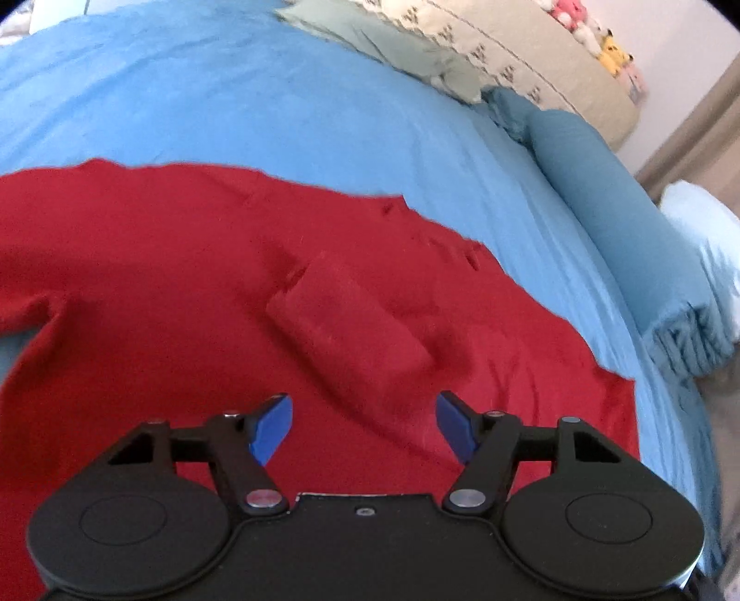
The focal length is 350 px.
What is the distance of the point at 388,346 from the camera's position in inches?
7.12

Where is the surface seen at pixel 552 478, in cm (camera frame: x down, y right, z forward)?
(3.5, 4.1, 6.0)

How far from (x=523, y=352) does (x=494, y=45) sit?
4.318 ft

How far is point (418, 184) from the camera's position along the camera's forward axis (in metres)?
0.33

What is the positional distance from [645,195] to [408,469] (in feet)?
2.48

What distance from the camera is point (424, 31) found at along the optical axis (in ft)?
3.00

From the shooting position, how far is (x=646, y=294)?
1.411 feet

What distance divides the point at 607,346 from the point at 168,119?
1.789 feet

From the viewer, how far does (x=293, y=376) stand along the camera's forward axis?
0.15m

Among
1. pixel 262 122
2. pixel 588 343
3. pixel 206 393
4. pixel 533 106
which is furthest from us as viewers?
pixel 533 106

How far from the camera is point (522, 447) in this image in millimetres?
85

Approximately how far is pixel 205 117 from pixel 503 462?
1.032ft

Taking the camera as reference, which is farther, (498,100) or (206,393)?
(498,100)

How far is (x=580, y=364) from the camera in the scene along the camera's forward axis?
0.935 feet

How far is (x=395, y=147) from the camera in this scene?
0.37 metres

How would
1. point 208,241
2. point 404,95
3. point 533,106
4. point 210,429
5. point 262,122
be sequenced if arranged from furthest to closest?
point 533,106, point 404,95, point 262,122, point 208,241, point 210,429

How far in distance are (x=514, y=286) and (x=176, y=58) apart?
476 millimetres

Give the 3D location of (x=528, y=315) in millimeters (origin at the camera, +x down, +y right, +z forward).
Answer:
(-2, 151, 287)

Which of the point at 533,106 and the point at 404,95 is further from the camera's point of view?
the point at 533,106

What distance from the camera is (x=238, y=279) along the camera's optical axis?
16.5 centimetres

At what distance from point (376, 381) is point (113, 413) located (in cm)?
12.0

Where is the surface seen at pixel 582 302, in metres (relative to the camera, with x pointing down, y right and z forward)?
(-0.020, 0.295, 0.391)

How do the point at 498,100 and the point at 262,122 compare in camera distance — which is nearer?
the point at 262,122
